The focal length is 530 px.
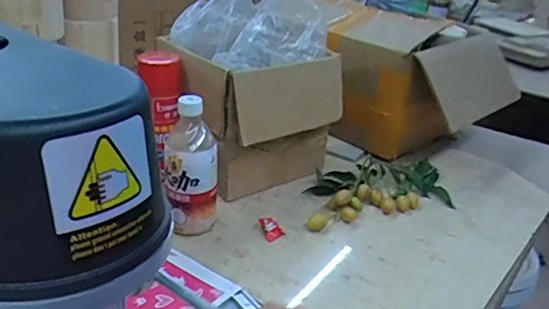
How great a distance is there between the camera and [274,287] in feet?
2.113

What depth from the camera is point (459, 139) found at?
106.7 cm

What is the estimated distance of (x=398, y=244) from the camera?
2.402 ft

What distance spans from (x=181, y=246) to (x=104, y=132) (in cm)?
54.3

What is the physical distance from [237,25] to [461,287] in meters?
0.544

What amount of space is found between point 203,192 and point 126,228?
1.662 ft

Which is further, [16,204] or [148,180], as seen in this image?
[148,180]

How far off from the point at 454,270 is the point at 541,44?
1.590 meters

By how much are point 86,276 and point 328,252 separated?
0.560 meters

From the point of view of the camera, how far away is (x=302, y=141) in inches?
32.91

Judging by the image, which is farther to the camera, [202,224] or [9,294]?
[202,224]

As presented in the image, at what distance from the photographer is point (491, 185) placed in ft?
3.044

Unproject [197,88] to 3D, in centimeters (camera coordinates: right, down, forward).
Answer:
(-11.2, -9.6, 77.5)

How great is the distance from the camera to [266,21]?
2.672 feet

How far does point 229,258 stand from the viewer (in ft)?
2.243

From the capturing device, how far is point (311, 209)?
0.817 meters

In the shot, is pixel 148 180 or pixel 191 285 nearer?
pixel 148 180

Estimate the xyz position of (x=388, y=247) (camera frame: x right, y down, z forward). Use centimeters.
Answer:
(15.5, 12.7, 72.4)

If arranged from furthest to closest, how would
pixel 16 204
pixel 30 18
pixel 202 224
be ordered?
pixel 202 224 → pixel 30 18 → pixel 16 204

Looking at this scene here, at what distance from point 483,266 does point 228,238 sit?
0.343 m

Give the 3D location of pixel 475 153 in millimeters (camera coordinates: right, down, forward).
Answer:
(394, -2, 1044)

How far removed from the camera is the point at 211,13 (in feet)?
2.867

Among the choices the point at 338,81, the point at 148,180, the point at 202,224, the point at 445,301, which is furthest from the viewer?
the point at 338,81
